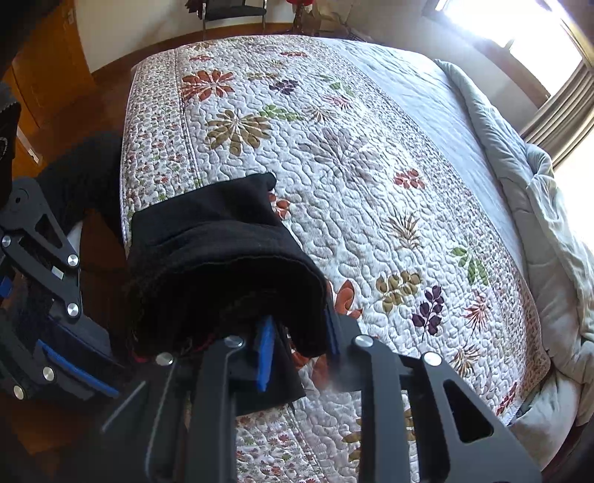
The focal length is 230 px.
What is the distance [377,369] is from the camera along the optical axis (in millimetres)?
63

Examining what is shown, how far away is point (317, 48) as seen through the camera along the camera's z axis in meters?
0.668

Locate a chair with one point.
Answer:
(233,11)

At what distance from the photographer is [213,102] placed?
43.1 cm

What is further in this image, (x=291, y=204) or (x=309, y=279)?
(x=291, y=204)

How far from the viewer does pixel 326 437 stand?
23.2cm

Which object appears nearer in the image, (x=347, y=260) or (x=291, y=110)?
(x=347, y=260)

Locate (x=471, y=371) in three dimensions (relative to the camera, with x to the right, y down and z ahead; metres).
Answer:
(0.335, 0.245, 0.289)

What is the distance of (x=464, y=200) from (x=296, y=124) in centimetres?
46.7

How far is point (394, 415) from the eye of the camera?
0.149 ft

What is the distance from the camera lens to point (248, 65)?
52.0 centimetres

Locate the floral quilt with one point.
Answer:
(371, 167)

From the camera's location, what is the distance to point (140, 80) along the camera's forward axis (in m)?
0.443

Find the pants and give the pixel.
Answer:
(219, 253)

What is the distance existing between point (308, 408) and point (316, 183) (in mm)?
356

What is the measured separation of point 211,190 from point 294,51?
706 millimetres

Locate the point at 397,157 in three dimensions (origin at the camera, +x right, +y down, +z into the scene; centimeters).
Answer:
(23.5, -20.3, 47.1)

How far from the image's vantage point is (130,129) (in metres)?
0.371

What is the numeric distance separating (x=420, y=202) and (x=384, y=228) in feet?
0.447

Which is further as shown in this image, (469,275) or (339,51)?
(339,51)
